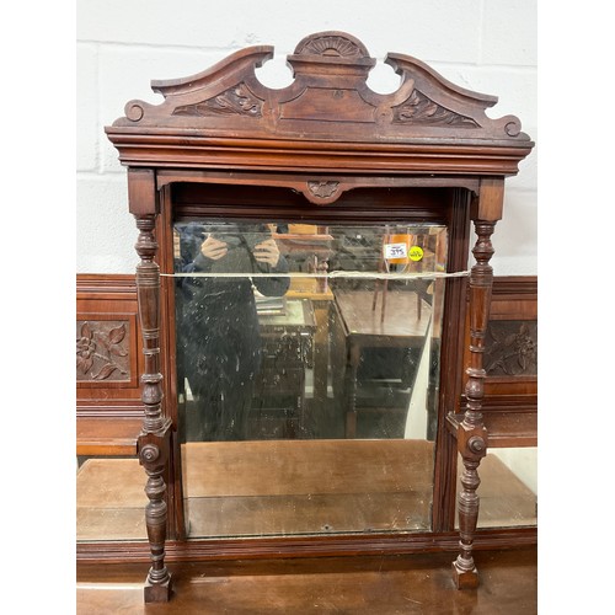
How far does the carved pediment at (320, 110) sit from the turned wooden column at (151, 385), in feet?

Roughly 2 feet

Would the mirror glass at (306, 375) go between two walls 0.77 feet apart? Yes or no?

No

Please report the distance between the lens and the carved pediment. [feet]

Roughly 4 feet

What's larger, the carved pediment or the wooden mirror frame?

The wooden mirror frame

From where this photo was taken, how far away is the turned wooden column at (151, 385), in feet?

Roughly 5 feet

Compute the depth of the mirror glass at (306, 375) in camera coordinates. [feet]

Roughly 5 feet

